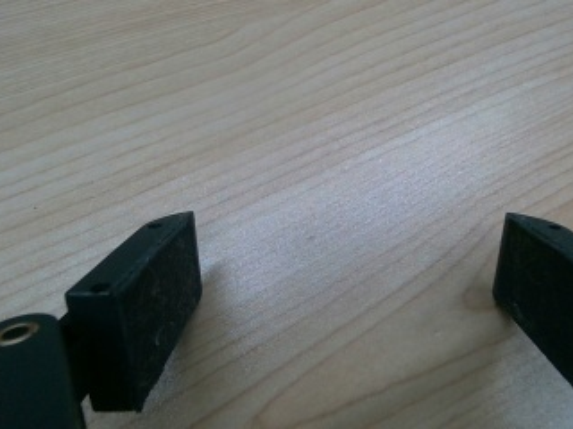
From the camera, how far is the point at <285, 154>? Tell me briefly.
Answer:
Estimated at 0.13 m.
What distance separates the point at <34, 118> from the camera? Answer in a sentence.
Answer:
It's about 0.14 m away.
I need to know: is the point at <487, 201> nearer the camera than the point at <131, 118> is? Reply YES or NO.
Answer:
YES
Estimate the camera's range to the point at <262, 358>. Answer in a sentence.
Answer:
The point at <262, 358> sits about 0.10 m away.
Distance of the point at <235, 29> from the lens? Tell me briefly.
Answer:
Looks like 0.16 m.
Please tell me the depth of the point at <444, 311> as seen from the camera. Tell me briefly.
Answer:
About 0.10 m.
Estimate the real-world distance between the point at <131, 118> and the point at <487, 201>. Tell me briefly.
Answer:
Around 0.12 m.
